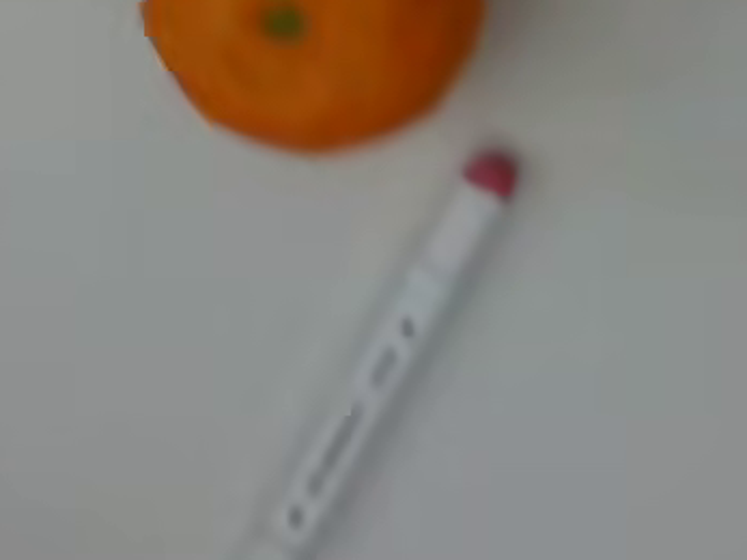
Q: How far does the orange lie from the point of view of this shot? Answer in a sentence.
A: The camera is 255mm from the orange.
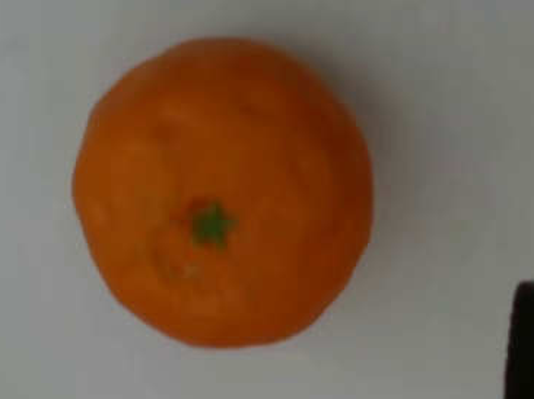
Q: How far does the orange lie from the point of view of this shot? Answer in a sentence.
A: The camera is 188mm from the orange.
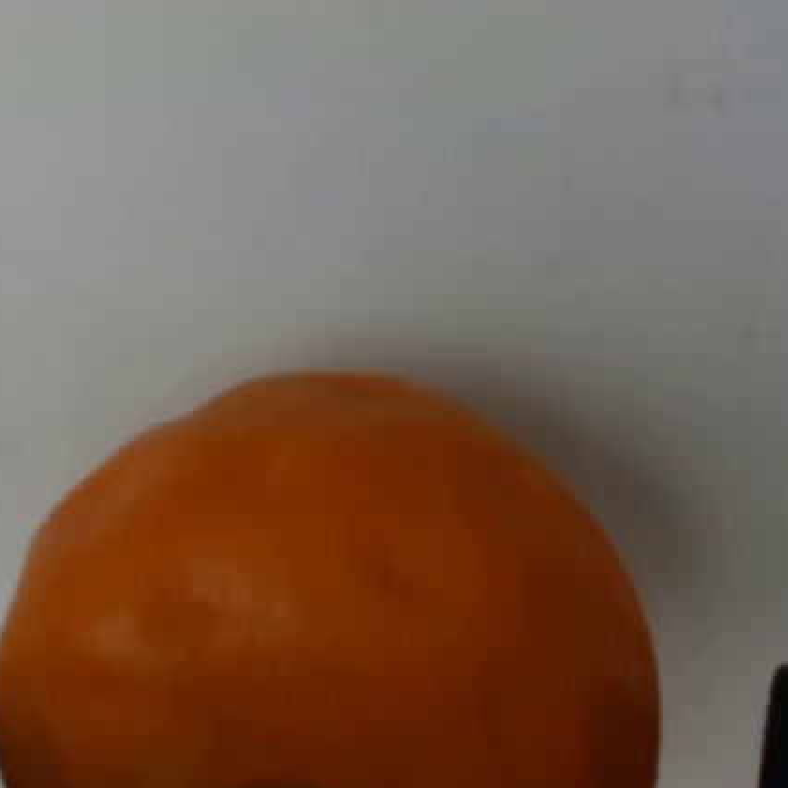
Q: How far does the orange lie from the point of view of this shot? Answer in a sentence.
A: The camera is 99mm from the orange.
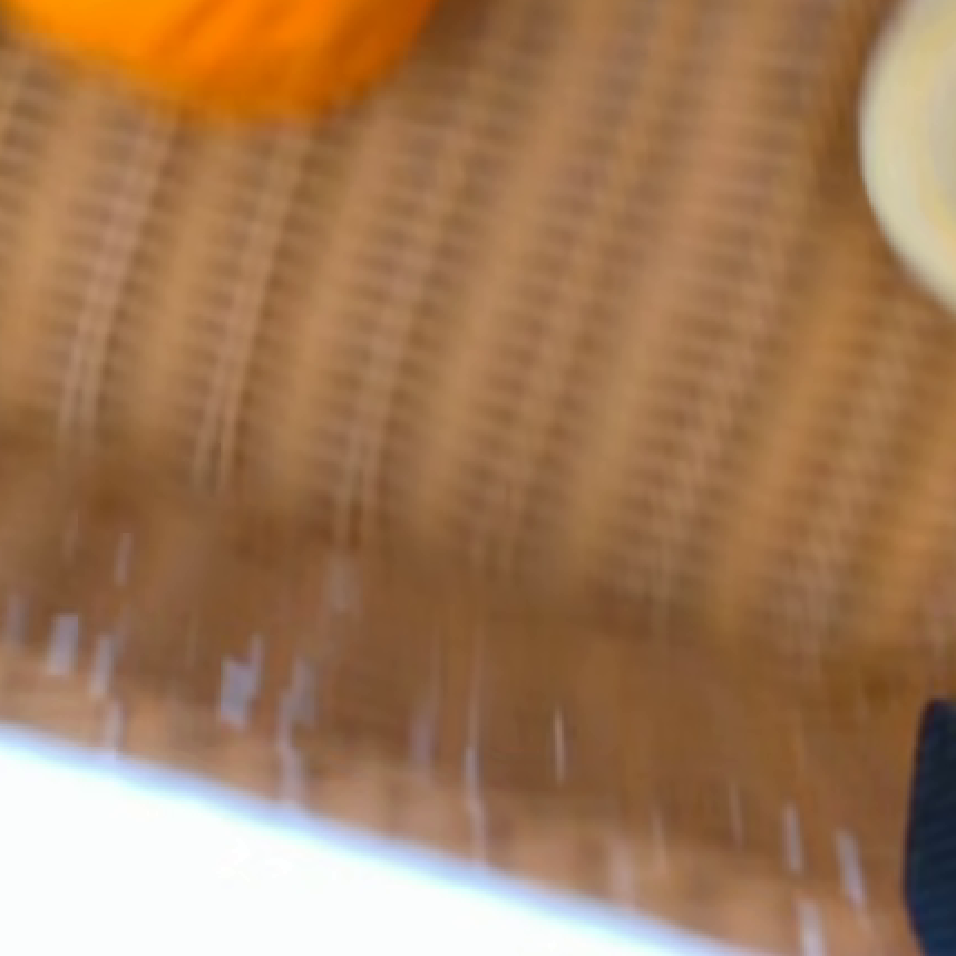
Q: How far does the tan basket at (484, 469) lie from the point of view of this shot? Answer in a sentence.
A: The camera is 233mm from the tan basket.
